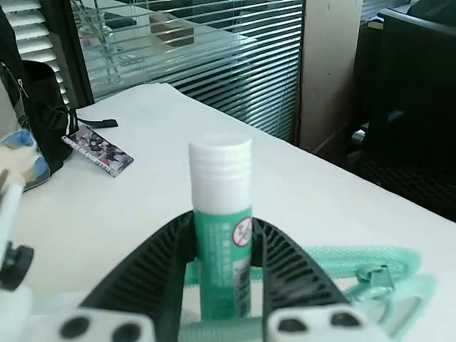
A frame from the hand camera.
How much length does the small printed card have? A rough figure will do.
Answer: approx. 101 mm
I want to know how far the black bag @ (35, 99) is from the small printed card @ (96, 150). A rough figure will do.
Answer: approx. 112 mm
What distance separates the small printed card from the camera? A rough figure will do.
Answer: approx. 514 mm
How far off is the black bag from whoever took this picture? A rough figure will do.
Answer: approx. 438 mm
